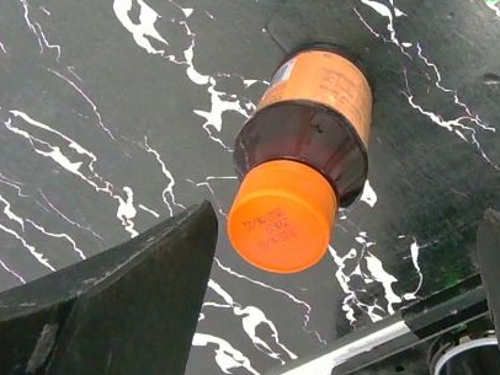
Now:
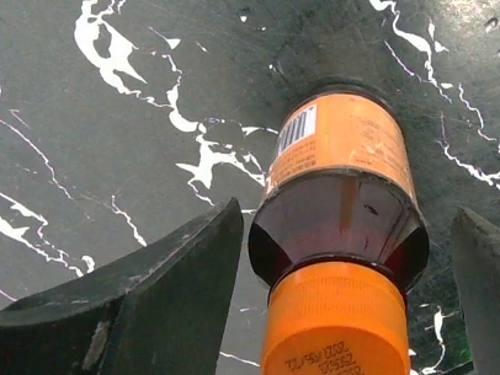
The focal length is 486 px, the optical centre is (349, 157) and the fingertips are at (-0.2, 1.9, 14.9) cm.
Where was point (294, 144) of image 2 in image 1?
[274, 86]
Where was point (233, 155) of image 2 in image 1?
[237, 103]
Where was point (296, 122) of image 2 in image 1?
[280, 73]
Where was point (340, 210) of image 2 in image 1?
[297, 128]
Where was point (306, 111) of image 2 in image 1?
[288, 64]
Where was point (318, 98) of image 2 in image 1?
[299, 55]
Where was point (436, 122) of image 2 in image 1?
[400, 75]
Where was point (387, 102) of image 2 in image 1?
[358, 59]
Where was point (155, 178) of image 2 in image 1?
[178, 123]
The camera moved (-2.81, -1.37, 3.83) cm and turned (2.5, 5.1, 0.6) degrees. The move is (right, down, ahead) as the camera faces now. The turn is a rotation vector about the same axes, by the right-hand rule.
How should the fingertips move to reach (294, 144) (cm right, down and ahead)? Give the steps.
Match in image 1: (274, 86)
Lens distortion: small
Without the rotation = (274, 86) rotated by (-2.5, -5.1, -0.6) degrees = (229, 107)
Parallax in x = 229 - 294 = -65 px
Pixels from centre = 229 - 349 = -120 px
Depth = (focal length · move right - pixels from centre · move ahead) / parallax = (486 · (-2.81) - (-120) · 3.83) / (-65) = (-1365.66 - (-459.6)) / (-65) = -906.06 / (-65) = 13.9 cm
Right of the camera = (x - centre x) · depth / focal length = (294 - 349) · 13.9 / 486 = -1.6 cm
Down from the camera = (y - centre y) · depth / focal length = (144 - 157) · 13.9 / 486 = -0.4 cm
From the fingertips = (right, down, depth) - fingertips = (-1.6, -0.4, 13.9) - (-0.2, 1.9, 14.9) = (-1.4, -2.3, -1.0) cm
Would the fingertips close on that exact spot? no
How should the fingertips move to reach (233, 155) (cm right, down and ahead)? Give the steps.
Match in image 1: (237, 103)
Lens distortion: small
Without the rotation = (237, 103) rotated by (-2.5, -5.1, -0.6) degrees = (190, 125)
Parallax in x = 190 - 233 = -43 px
Pixels from centre = 190 - 349 = -159 px
Depth = (focal length · move right - pixels from centre · move ahead) / parallax = (486 · (-2.81) - (-159) · 3.83) / (-43) = (-1365.66 - (-608.97)) / (-43) = -756.69 / (-43) = 17.6 cm
Right of the camera = (x - centre x) · depth / focal length = (233 - 349) · 17.6 / 486 = -4.2 cm
Down from the camera = (y - centre y) · depth / focal length = (155 - 157) · 17.6 / 486 = -0.1 cm
From the fingertips = (right, down, depth) - fingertips = (-4.2, -0.1, 17.6) - (-0.2, 1.9, 14.9) = (-4.0, -2.0, 2.7) cm
Would the fingertips close on that exact spot? no
